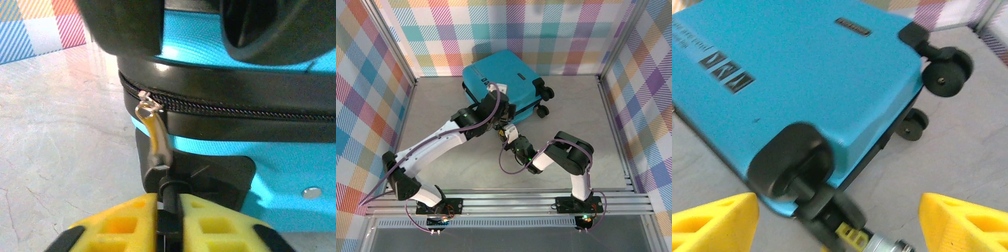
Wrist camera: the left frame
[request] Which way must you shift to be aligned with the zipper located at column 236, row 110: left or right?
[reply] Right for the zipper located at column 236, row 110.
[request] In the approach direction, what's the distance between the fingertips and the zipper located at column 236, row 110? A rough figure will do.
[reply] Roughly 1 centimetre ahead of the tips.
